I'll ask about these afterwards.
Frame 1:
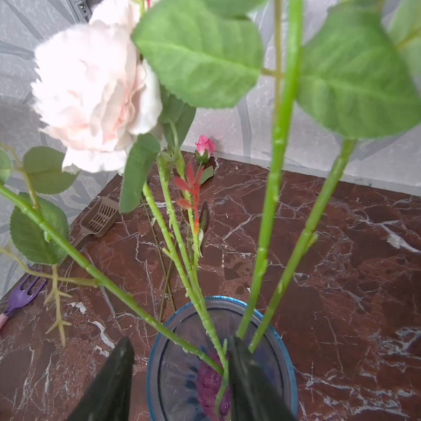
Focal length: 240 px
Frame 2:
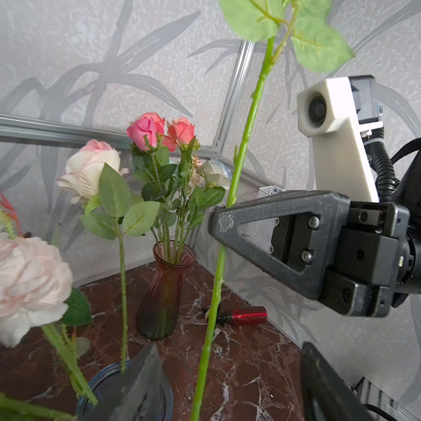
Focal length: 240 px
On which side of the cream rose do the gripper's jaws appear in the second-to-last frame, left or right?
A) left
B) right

B

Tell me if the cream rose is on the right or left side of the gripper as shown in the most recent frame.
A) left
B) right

A

